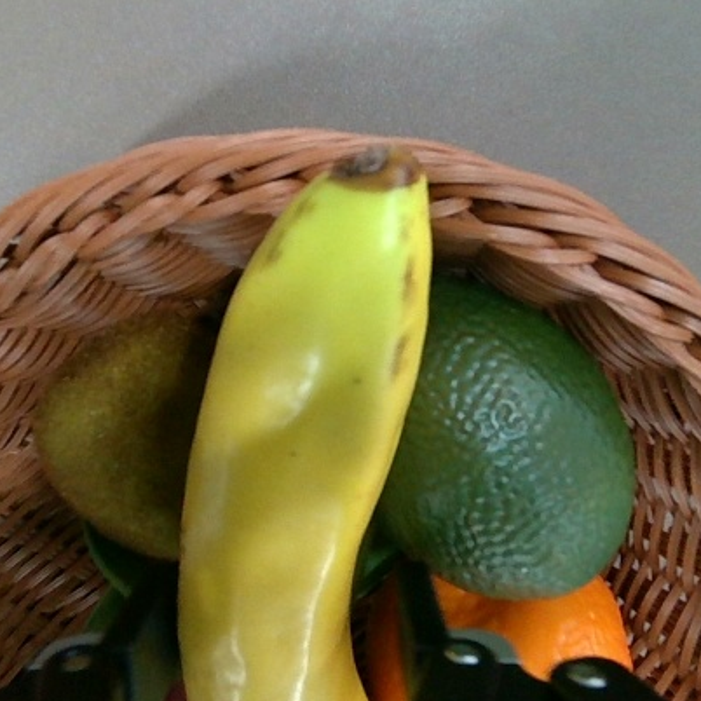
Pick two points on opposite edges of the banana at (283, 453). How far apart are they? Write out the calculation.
Actual size ≈ 3.4 cm
Edges: (194, 444), (388, 464)
Size in the image = √((388 − 194)² + (464 − 444)²) = 195 px
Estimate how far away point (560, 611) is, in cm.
16.8
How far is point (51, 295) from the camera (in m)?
0.143
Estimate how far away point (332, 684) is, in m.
0.131
